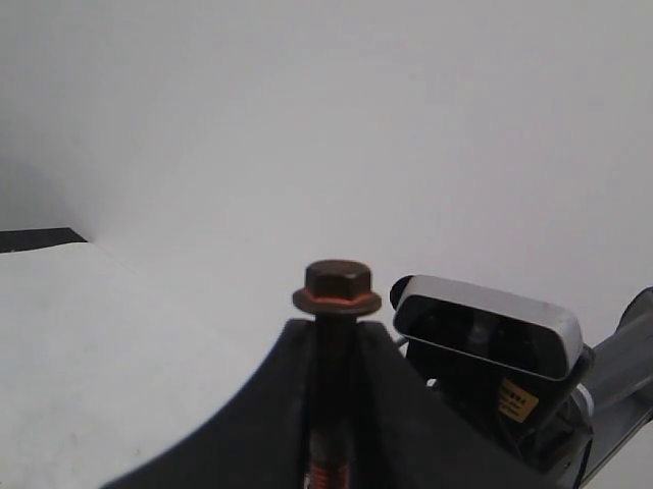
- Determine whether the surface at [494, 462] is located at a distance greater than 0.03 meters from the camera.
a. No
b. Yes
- b.
